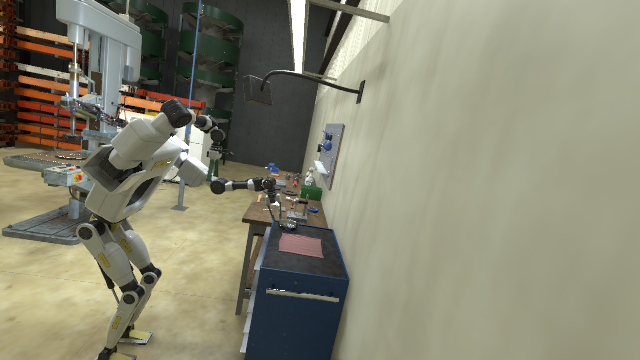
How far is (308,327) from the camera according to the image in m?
1.417

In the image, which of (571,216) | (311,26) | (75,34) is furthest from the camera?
(311,26)

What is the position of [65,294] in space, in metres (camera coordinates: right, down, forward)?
(-2.042, 0.919, 2.151)

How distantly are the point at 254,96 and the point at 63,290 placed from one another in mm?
2238

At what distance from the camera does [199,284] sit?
259.8 centimetres

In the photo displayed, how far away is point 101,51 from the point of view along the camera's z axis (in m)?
3.078

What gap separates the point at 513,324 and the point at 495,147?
326 mm

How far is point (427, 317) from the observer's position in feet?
2.210

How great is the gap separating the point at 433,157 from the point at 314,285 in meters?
0.914

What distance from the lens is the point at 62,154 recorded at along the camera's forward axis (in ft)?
9.616

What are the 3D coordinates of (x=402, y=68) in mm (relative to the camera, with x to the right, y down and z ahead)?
(364, -492, 1184)

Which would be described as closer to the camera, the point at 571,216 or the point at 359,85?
the point at 571,216

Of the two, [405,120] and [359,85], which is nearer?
[405,120]

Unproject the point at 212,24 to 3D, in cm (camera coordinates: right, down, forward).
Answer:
(-286.3, -414.1, 714.3)

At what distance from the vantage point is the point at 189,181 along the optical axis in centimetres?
181.8

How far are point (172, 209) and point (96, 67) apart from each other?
209.5 centimetres

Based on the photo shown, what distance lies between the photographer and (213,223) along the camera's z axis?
13.153 feet

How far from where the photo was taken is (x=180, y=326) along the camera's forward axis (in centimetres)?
207.4

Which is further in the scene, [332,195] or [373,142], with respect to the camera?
[332,195]

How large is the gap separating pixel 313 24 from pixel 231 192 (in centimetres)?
603.9

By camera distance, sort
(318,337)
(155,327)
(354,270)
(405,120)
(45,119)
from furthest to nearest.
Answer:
(45,119), (155,327), (318,337), (354,270), (405,120)

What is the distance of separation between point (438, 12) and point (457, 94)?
0.408 m

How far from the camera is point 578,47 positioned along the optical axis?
1.367 ft
